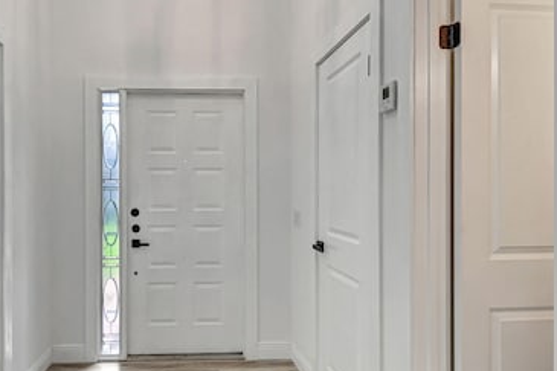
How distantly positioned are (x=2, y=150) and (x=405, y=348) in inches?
86.6

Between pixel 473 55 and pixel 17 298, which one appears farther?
pixel 17 298

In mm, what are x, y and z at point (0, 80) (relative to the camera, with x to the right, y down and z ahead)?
(-1507, -577, 2646)

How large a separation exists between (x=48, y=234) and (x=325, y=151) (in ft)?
6.51

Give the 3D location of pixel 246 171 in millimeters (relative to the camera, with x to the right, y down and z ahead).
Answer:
(-252, -101, 3885)

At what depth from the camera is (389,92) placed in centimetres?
212

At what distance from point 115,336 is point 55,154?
1.42 m

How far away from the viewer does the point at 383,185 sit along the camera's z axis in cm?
220

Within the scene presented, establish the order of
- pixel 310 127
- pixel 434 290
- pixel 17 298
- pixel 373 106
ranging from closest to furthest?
1. pixel 434 290
2. pixel 373 106
3. pixel 17 298
4. pixel 310 127

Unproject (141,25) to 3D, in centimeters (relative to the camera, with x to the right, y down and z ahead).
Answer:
(-102, -118, 377)

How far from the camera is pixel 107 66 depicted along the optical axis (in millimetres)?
3712

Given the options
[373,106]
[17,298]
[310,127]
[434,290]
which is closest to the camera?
[434,290]

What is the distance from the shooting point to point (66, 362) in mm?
3510

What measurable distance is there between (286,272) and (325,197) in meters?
1.02

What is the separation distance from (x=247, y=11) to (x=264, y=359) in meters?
2.59

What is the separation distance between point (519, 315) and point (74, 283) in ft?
9.37

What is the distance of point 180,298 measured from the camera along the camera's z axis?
12.6 ft

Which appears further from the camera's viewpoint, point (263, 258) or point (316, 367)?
point (263, 258)

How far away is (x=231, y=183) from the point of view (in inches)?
155

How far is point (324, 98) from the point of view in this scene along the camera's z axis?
10.4 ft

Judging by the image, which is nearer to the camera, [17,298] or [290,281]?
[17,298]

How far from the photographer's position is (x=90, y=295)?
11.8ft

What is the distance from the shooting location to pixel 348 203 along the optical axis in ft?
8.89
